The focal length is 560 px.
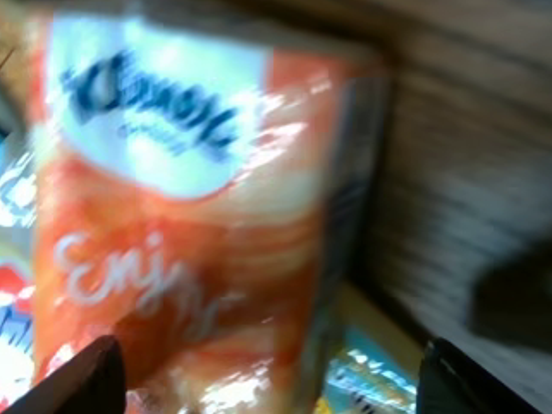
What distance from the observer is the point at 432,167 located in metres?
0.091

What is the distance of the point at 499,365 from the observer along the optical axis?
0.102 metres

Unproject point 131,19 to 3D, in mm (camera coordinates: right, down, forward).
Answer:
(-22, -28, 82)

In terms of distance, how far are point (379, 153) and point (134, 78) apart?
4.3 centimetres

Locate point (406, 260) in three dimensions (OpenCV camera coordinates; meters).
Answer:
(0.024, 0.010, 0.104)

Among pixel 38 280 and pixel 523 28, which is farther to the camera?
pixel 38 280

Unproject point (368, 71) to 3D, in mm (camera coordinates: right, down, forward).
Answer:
(14, -20, 81)

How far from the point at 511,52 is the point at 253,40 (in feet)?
0.118

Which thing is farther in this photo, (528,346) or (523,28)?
(528,346)

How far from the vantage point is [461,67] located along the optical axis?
8.1cm

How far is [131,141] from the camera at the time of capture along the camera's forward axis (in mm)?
87

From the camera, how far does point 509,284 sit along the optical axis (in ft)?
0.304

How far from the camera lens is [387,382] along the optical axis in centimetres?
10.7

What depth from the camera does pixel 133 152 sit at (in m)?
0.088

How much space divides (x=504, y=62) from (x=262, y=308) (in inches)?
2.02

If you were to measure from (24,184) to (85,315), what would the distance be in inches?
1.59

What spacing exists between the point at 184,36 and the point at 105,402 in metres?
0.057

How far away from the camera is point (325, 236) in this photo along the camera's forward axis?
0.087m

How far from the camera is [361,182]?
9.5 cm
